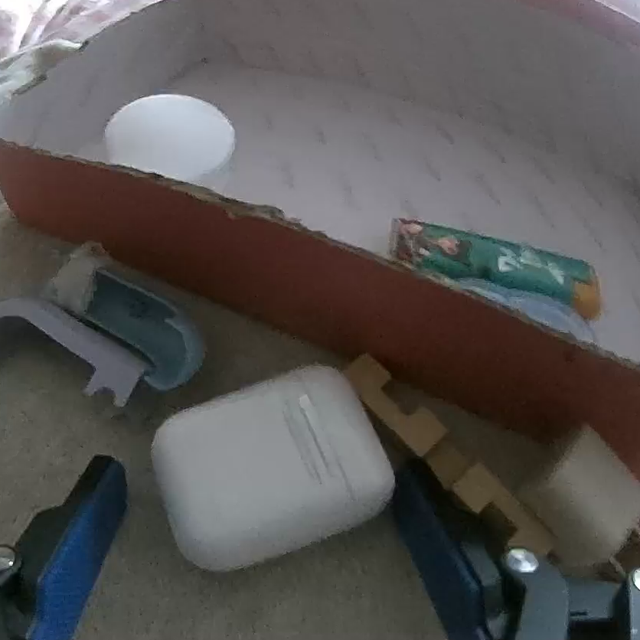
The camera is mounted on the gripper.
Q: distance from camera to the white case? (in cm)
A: 10.3 cm
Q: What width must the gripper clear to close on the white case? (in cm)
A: 5.2 cm
